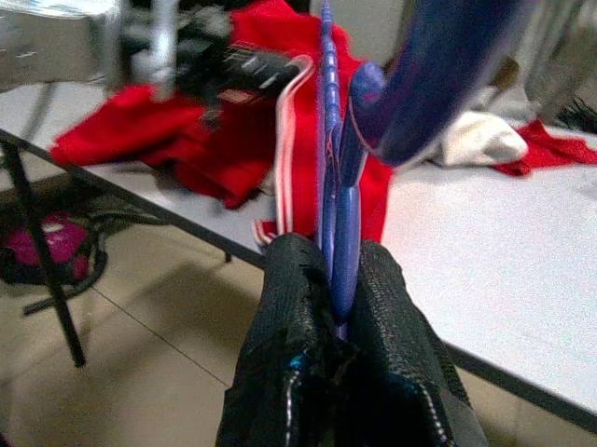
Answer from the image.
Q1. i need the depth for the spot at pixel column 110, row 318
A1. About 105.9cm.

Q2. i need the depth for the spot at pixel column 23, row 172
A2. About 68.8cm.

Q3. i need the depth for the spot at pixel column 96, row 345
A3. About 98.3cm.

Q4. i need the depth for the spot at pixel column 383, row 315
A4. About 6.3cm.

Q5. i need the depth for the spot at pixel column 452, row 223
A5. About 35.3cm.

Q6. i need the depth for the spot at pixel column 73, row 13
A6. About 22.8cm.

